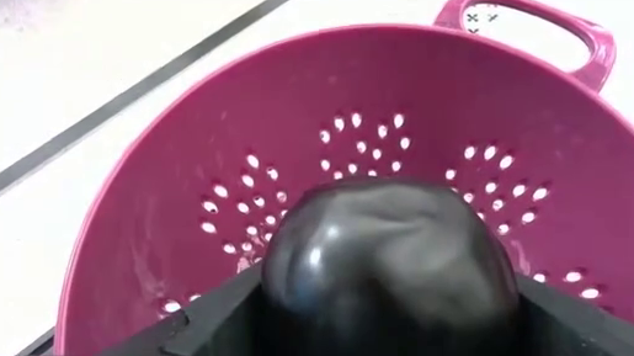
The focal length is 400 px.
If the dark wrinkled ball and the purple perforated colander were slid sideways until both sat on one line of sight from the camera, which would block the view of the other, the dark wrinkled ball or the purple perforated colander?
the dark wrinkled ball

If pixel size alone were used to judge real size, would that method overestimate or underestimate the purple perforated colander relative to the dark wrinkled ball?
underestimate

